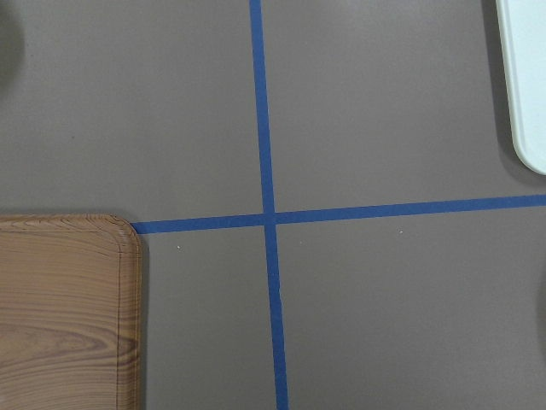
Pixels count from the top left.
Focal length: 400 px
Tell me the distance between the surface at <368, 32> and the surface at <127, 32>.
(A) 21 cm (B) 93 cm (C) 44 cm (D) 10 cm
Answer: (A) 21 cm
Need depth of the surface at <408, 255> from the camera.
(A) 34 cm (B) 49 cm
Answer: (A) 34 cm
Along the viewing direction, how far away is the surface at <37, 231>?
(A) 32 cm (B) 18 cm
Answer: (A) 32 cm
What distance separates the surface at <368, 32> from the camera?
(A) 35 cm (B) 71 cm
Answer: (A) 35 cm
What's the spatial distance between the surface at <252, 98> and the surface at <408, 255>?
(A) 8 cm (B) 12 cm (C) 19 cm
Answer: (C) 19 cm
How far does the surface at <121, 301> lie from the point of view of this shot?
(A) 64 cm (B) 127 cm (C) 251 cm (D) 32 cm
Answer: (D) 32 cm
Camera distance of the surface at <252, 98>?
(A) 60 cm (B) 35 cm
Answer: (B) 35 cm
